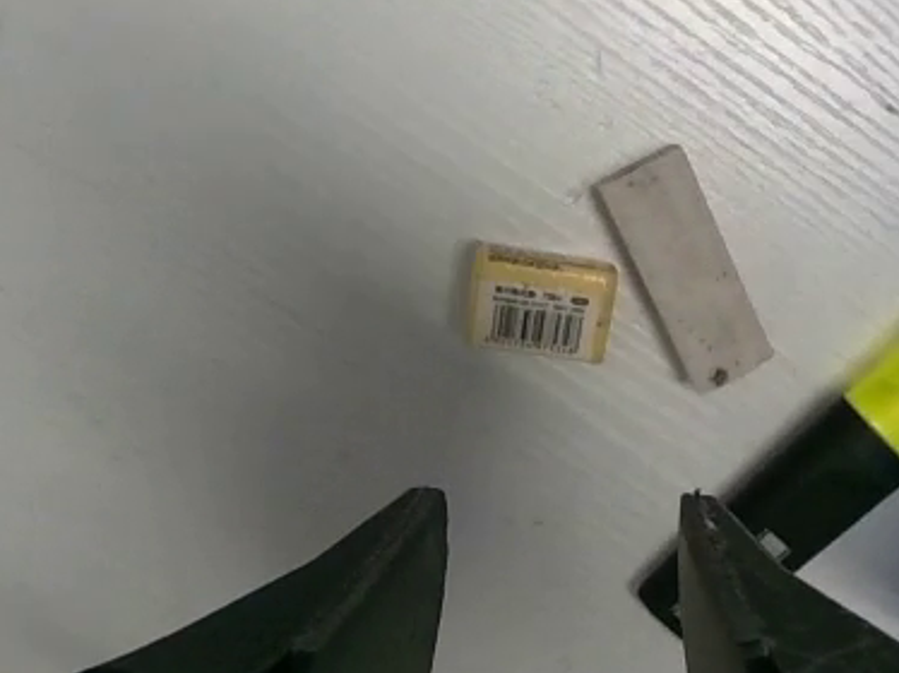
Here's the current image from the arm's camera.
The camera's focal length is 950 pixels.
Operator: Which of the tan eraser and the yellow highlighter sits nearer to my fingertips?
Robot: Of the yellow highlighter and the tan eraser, the fingertips are closer to the tan eraser.
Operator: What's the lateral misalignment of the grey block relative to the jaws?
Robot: The side offset from the fingertips to the grey block works out to 2.6 centimetres right.
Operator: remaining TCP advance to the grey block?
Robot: The along-axis distance from the fingertips to the grey block works out to 8.3 centimetres.
